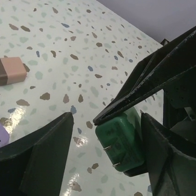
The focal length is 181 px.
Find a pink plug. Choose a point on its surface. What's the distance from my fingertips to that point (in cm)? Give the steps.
Where the fingertips would meet: pixel (106, 116), depth: about 14.8 cm
Pink plug: pixel (9, 70), depth: about 29.4 cm
Ahead = object depth - fingertip depth = 29.4 - 14.8 = 14.6 cm
Right of the fingertips: about -16.7 cm
Down from the fingertips: about -5.1 cm
Distance = sqrt(ahead^2 + right^2 + down^2) = sqrt(14.6^2 + (-16.7)^2 + (-5.1)^2) = 22.8 cm
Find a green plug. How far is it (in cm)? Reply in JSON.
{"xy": [120, 145], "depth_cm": 13.5}
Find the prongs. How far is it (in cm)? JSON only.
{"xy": [115, 164], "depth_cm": 13.9}
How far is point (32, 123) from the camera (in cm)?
29.4
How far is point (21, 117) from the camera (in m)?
0.292
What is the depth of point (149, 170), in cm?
11.2
